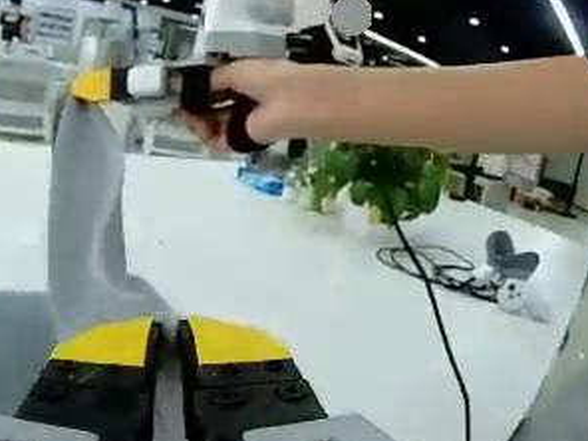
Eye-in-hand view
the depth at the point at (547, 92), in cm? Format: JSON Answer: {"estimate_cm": 23.9}
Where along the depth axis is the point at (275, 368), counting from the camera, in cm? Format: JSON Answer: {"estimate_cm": 9.3}
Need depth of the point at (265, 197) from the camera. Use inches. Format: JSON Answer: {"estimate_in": 44.0}
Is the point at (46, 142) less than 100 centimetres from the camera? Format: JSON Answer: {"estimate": false}
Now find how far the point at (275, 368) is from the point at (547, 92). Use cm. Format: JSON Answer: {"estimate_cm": 25.5}
